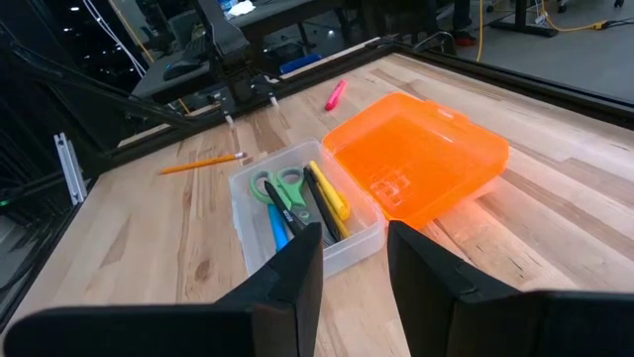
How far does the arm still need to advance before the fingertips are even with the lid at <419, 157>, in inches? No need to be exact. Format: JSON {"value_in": 11}
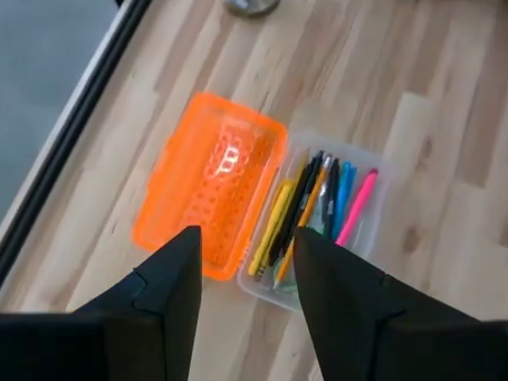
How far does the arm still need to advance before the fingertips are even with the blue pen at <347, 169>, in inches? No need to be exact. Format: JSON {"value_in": 14}
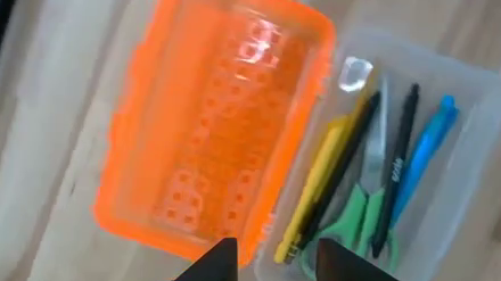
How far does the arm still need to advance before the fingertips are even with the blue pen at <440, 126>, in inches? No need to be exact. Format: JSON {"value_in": 8}
